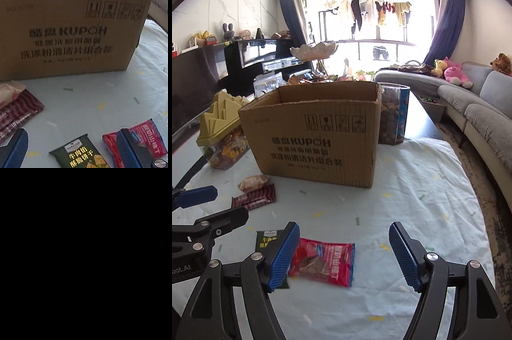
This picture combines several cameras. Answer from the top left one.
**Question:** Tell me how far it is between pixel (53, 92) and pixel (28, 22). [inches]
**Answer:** About 4.4 in.

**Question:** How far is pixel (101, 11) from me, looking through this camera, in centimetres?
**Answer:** Close to 19.3 cm.

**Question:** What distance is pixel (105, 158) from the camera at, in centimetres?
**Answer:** That's 18.7 cm.

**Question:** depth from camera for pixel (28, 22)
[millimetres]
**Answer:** Approximately 181 mm.

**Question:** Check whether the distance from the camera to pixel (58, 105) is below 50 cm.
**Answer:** Yep

